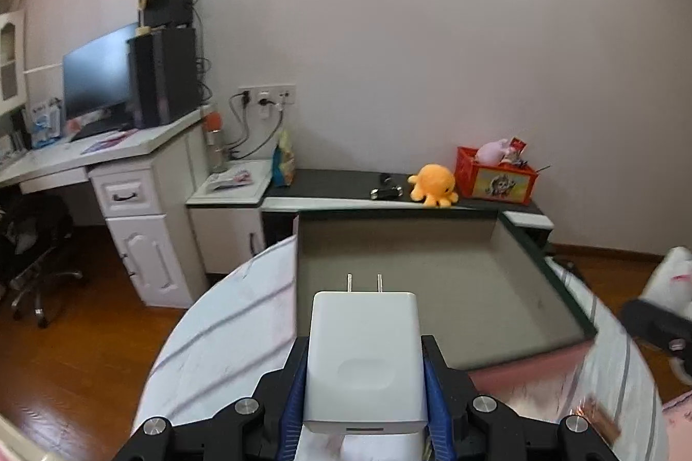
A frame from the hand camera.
I'm about to grab the white charger located at 367,362. How wide is it?
Options: 2 cm | 1 cm | 4 cm
-> 4 cm
I want to know how far the round table located at 225,337 is from the camera.
Options: 59 cm | 123 cm | 29 cm
-> 29 cm
How far does the pink box located at 431,295 lie from the point of view of this shot?
Options: 59 cm | 21 cm | 35 cm | 99 cm
-> 35 cm
